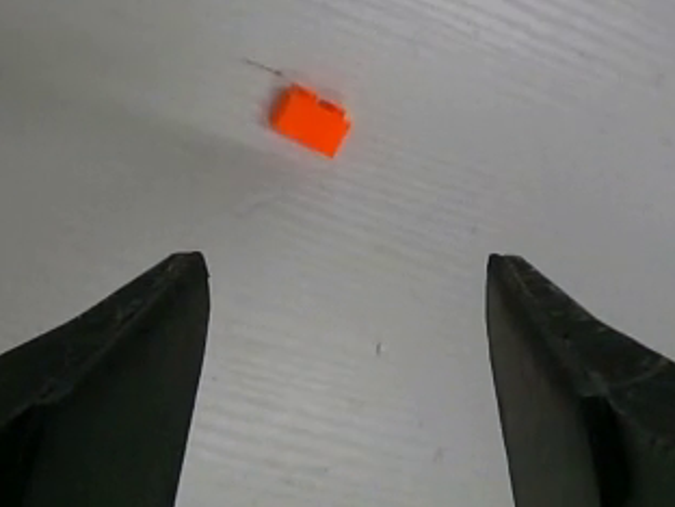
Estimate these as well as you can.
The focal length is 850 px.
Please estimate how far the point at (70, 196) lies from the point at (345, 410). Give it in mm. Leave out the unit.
92
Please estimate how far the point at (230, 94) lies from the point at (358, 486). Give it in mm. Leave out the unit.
117
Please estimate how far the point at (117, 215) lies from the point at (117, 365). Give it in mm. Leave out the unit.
96
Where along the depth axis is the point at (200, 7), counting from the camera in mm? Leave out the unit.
183
